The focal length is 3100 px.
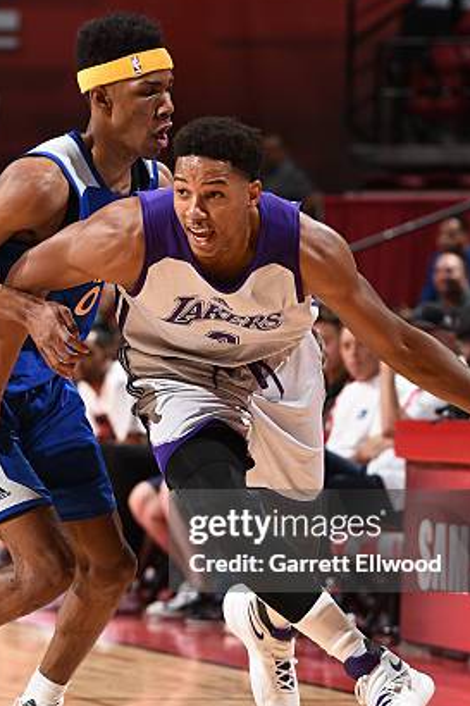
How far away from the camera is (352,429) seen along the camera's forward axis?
14.4 meters

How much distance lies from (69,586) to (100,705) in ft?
8.24

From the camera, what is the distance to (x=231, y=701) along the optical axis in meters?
11.1

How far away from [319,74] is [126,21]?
59.2ft

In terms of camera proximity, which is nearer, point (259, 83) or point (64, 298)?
point (64, 298)

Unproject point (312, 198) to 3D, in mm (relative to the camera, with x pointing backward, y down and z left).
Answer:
(-18074, -899, -452)

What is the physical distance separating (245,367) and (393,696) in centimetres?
101

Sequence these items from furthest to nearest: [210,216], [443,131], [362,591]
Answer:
[443,131] → [362,591] → [210,216]

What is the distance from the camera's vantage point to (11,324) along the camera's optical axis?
780 centimetres

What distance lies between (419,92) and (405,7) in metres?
1.19

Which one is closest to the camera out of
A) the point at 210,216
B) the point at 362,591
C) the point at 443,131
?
the point at 210,216

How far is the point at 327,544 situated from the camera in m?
12.4

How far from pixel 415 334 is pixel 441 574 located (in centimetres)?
533

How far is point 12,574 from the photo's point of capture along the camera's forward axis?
27.2ft

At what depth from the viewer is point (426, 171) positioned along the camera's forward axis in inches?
1008

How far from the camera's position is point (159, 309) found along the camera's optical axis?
308 inches

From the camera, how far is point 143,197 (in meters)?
7.69

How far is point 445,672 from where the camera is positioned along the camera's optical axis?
40.5 feet

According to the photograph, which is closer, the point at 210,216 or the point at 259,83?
the point at 210,216

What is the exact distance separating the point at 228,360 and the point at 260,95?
60.9 feet

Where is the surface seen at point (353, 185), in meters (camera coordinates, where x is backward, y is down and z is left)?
(-26.63, -1.44, -1.02)

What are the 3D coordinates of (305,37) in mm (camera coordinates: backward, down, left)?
(-26613, -2715, -607)
